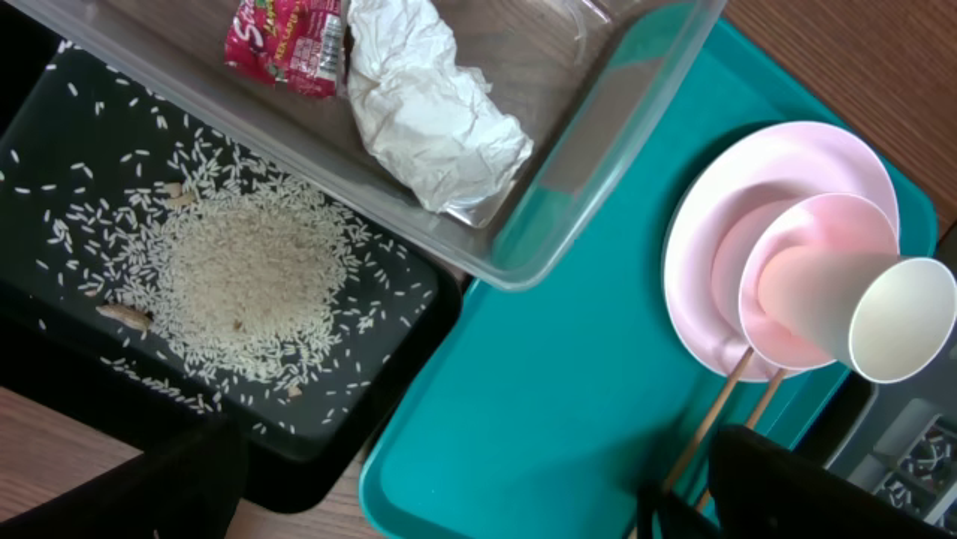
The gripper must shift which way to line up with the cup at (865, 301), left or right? Right.
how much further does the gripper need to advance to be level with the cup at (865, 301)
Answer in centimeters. 16.4 cm.
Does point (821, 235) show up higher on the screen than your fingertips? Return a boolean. True.
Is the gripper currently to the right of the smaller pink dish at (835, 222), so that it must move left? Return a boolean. False
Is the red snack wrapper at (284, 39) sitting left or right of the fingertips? Left.
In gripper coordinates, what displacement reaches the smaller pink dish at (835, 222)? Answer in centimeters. Right: 24.4 cm, then down: 4.3 cm, then forward: 24.2 cm.
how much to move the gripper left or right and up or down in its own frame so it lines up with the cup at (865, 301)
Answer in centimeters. Right: 21.6 cm, then down: 6.2 cm.
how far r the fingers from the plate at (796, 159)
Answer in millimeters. 336 mm.
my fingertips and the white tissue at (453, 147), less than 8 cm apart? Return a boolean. False
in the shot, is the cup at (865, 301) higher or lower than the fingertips Higher.
